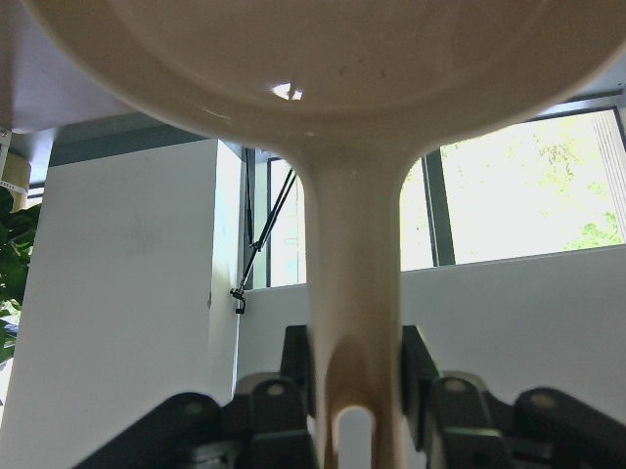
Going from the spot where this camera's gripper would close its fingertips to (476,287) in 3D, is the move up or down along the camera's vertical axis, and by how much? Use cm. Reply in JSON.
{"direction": "down", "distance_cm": 16.6}

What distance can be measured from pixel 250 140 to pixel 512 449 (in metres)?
0.12

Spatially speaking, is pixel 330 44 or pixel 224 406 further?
pixel 330 44

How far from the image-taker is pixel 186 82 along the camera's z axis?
0.599 ft

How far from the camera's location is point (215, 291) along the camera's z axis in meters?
1.81

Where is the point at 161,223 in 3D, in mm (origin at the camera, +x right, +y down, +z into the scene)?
(-683, -43, 1968)

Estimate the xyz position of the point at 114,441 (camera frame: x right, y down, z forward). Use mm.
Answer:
(-42, 42, 92)

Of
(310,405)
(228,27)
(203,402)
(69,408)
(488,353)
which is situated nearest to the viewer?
(203,402)

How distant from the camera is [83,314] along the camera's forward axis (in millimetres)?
1904

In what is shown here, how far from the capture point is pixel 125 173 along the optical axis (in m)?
2.15

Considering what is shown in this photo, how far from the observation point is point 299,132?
155mm

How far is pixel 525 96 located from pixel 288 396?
128 millimetres

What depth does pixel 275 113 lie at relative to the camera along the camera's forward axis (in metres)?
0.19

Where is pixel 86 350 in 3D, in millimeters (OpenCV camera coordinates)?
(-938, 470, 1828)

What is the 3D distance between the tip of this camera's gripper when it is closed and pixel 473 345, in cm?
161.0

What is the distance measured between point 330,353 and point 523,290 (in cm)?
168.7

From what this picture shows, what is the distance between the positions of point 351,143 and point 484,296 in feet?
5.49

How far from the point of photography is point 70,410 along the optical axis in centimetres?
174.6

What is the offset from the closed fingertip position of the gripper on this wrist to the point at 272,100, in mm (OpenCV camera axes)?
(-32, -95, 33)

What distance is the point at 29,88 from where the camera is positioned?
574 millimetres

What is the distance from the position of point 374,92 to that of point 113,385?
185.4cm

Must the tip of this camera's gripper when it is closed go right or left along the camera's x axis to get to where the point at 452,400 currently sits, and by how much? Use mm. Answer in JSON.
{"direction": "right", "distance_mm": 18}

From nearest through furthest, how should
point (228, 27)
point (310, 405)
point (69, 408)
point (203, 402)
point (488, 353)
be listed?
point (203, 402)
point (310, 405)
point (228, 27)
point (488, 353)
point (69, 408)

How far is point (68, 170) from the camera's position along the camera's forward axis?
227.9 centimetres

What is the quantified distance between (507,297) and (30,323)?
196.2 cm

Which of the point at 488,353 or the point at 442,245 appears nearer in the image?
the point at 488,353

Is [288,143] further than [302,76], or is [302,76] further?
[302,76]
